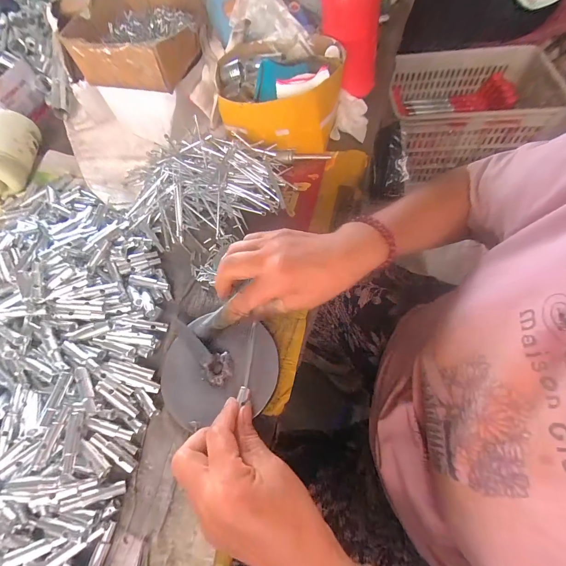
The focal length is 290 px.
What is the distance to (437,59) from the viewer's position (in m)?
1.088

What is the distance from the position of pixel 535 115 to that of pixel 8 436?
137.6 cm

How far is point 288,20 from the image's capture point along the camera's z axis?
1.377 feet

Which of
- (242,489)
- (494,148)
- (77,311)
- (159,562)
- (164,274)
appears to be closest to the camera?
(242,489)

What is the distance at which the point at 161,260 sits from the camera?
401 mm

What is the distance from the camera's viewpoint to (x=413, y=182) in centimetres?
112.9

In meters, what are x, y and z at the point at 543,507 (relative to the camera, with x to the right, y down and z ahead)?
(0.180, 0.155, 0.204)

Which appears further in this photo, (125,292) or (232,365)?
(125,292)

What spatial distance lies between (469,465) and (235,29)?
0.605 meters

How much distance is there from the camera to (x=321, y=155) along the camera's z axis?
44.5 centimetres

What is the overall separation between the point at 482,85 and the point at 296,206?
46.00 inches

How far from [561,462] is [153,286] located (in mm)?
407

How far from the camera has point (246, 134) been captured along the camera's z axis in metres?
0.436

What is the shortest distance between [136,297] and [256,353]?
0.163 meters

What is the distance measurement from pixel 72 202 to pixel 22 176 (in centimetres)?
10.5

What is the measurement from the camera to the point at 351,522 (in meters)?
0.360

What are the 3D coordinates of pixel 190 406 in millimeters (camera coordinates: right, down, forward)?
(-95, 127, 304)

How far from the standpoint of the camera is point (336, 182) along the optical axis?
1.422ft

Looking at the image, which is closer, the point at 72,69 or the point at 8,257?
the point at 8,257

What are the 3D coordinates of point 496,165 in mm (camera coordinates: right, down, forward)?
(229, -126, 317)

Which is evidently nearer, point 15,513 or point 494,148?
point 15,513

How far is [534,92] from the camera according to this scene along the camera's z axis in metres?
1.016

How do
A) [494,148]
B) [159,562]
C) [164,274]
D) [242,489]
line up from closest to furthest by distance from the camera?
[242,489], [159,562], [164,274], [494,148]
